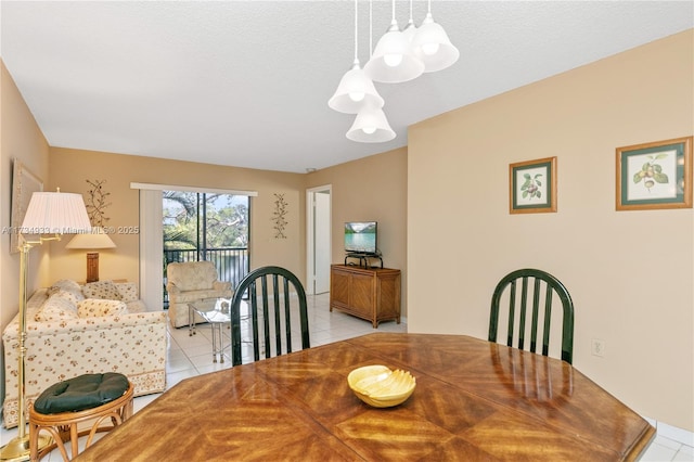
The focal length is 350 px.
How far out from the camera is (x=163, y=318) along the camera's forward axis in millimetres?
2715

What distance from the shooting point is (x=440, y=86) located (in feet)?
9.08

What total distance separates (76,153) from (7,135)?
2632 millimetres

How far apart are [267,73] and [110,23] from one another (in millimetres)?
949

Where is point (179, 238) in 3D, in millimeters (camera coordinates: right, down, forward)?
(-3039, 128, 6336)

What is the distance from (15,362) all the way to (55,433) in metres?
0.90

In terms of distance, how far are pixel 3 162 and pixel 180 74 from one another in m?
1.34

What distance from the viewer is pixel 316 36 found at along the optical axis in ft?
6.76

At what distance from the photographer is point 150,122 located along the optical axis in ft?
12.1

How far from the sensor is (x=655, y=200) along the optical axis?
2.17 metres

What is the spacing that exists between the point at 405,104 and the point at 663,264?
2.20 metres

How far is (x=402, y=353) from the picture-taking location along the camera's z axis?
159 cm

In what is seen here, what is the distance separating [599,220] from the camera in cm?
241

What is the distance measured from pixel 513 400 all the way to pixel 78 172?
5.75 m

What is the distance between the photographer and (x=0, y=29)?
1.99 m

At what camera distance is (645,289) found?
2215 millimetres

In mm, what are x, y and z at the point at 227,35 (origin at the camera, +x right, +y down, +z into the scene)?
(-701, -1146, 2045)

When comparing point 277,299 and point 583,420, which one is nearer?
point 583,420

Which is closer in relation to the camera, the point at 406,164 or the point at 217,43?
the point at 217,43

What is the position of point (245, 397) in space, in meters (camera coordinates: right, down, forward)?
(-0.34, 0.55, 1.16)

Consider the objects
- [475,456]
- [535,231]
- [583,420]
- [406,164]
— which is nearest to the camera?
[475,456]

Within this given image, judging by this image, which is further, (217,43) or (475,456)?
(217,43)

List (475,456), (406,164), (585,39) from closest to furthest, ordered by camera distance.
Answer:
(475,456) < (585,39) < (406,164)
